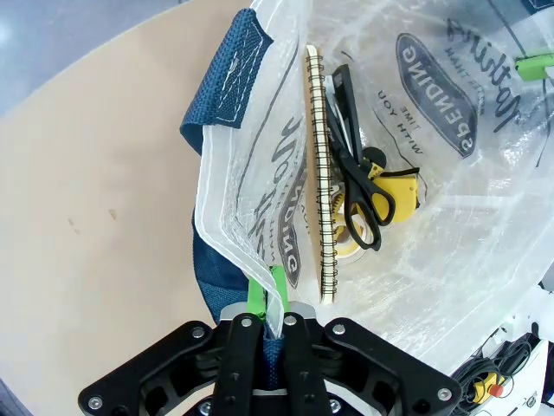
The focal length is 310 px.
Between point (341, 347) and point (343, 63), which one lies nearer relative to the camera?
point (341, 347)

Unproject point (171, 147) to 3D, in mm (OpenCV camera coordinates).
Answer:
(-119, -73, 338)

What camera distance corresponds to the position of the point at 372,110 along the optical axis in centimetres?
31.8

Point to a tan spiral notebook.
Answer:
(321,173)

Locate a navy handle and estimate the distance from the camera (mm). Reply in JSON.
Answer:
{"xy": [229, 82], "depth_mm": 115}

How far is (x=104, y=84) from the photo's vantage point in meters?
0.310

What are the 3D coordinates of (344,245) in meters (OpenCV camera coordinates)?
(0.077, 0.037, 0.344)

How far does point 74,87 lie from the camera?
302mm

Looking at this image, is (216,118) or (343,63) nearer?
(216,118)

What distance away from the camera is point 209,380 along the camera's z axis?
4.09 inches

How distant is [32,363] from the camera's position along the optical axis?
33.0cm

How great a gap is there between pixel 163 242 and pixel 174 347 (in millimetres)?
274

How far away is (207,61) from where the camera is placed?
0.331 metres

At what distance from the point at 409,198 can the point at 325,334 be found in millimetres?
277

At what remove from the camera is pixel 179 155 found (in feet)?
1.119

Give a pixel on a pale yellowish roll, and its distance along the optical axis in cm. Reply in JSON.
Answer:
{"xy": [345, 235], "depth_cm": 34.1}

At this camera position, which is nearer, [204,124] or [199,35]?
[204,124]

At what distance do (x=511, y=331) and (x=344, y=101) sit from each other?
2.441 feet

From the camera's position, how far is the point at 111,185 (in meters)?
0.329

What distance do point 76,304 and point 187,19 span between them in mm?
383
